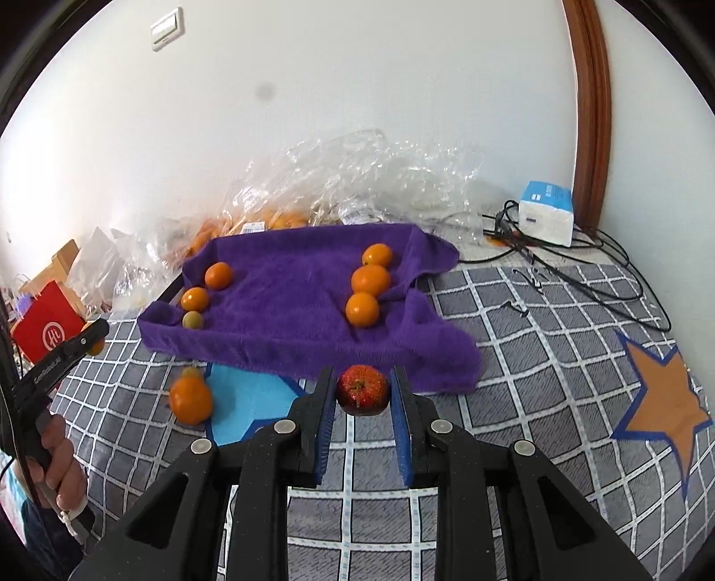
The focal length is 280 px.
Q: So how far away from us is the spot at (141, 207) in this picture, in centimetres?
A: about 49.4 cm
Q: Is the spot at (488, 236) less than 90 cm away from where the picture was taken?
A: yes
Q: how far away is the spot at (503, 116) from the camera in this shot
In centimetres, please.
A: about 35.8 cm
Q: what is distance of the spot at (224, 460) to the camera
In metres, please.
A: about 0.064 m
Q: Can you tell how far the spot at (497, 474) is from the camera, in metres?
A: about 0.061 m
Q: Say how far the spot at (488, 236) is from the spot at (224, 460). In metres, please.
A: about 0.404 m
